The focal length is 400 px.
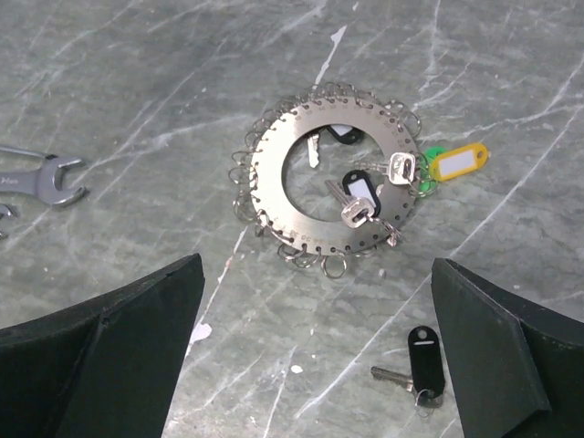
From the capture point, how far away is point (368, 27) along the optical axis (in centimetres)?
36.6

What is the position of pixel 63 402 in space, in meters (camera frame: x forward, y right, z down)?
(0.077, -0.042, 0.034)

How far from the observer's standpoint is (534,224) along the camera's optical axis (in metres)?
0.283

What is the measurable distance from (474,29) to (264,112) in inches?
8.12

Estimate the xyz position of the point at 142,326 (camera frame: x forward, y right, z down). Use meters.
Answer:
(0.107, -0.038, 0.028)

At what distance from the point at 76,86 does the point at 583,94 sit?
0.471 meters

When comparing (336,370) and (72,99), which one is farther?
(72,99)

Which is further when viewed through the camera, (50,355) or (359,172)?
(359,172)

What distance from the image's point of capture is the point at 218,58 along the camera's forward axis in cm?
39.0

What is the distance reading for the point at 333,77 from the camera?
0.357m

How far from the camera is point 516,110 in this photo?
312 millimetres

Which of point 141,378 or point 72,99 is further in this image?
point 72,99

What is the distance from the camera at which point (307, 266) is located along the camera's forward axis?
1.016 ft

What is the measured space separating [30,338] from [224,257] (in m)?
0.250

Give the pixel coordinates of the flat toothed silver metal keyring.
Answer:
[270,174]

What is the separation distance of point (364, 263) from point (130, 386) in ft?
0.732

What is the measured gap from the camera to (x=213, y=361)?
30.6 centimetres

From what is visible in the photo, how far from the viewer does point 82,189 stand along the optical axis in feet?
1.218
